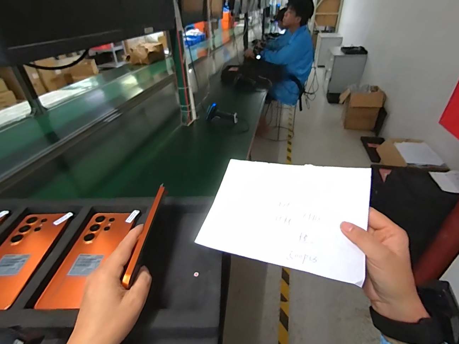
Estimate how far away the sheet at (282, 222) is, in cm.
33.4
